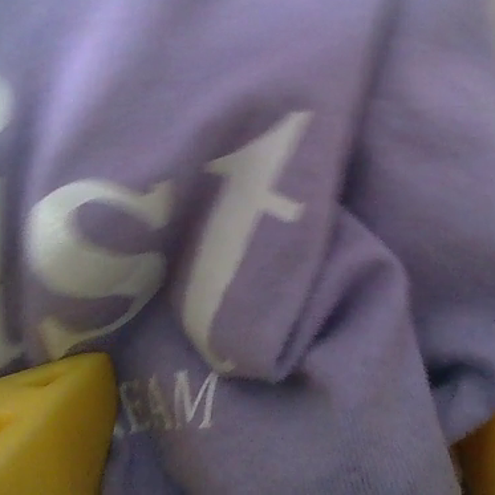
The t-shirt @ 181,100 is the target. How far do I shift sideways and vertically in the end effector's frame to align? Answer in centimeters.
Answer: Left: 1.5 cm, then up: 5.0 cm
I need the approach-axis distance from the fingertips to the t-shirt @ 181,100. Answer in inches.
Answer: 0.2 in
